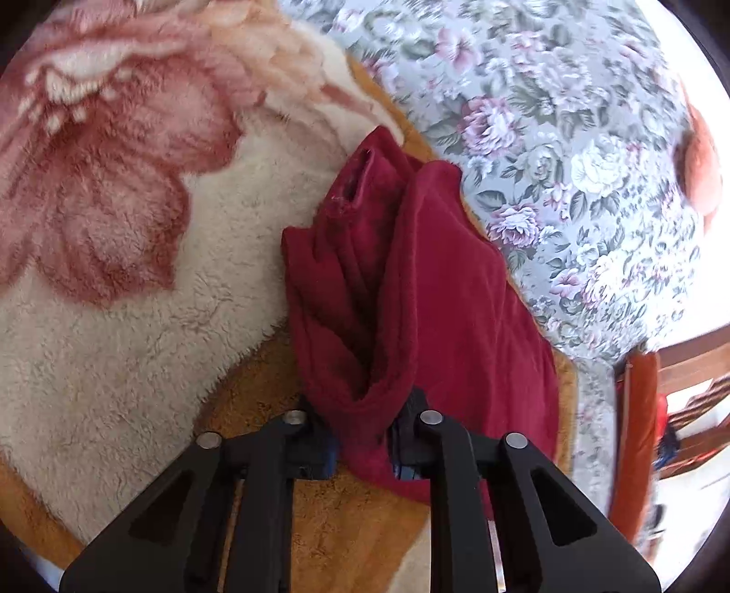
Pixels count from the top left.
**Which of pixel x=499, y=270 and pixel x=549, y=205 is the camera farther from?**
Pixel x=549, y=205 is more distant.

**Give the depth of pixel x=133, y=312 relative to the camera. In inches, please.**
Its depth is about 2.8 inches.

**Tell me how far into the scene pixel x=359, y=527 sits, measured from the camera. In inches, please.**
Roughly 4.2 inches from the viewpoint.

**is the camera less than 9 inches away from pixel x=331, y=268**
Yes

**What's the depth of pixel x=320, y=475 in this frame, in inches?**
2.7 inches.

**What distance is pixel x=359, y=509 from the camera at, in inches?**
4.3 inches or so.

